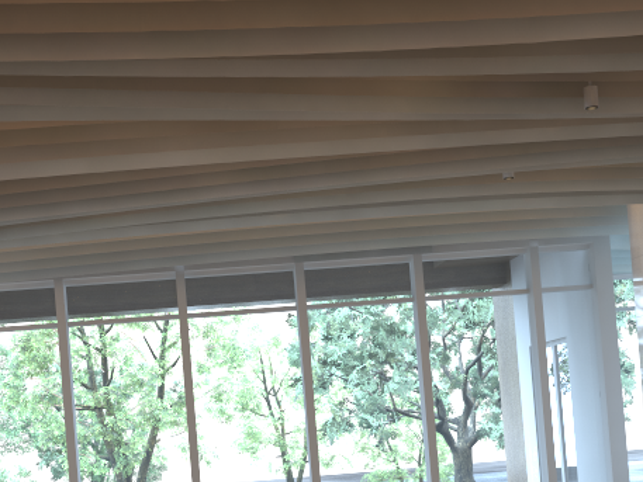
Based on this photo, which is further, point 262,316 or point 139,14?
point 262,316

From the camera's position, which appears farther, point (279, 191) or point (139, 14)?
point (279, 191)

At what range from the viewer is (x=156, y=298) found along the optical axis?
47.4 ft

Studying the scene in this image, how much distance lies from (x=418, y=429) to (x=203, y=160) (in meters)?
6.58

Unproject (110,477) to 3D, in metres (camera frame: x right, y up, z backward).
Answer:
(-2.43, -2.70, -14.09)

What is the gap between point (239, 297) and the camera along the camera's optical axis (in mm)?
14556

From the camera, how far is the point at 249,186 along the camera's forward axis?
1011 centimetres

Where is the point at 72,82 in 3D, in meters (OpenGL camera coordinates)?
(-1.38, 0.87, -7.08)

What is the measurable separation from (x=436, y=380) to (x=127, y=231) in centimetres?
466

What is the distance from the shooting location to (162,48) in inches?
252

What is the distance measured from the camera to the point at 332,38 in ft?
21.5

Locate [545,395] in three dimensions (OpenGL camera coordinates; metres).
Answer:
(2.61, -1.80, -14.50)

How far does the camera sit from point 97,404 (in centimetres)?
1421

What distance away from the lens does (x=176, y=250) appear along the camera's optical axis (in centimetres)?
1371

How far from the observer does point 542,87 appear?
8200 mm

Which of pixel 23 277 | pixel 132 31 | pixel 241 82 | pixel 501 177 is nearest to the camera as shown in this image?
pixel 132 31

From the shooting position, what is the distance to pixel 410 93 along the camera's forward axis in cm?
788

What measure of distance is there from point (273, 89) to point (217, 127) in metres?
1.26

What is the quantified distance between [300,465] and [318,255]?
2.45 m

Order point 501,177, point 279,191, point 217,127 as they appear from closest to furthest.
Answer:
point 217,127, point 279,191, point 501,177

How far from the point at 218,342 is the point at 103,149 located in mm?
5994

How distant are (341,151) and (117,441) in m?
6.48

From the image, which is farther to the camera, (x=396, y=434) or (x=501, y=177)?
(x=396, y=434)
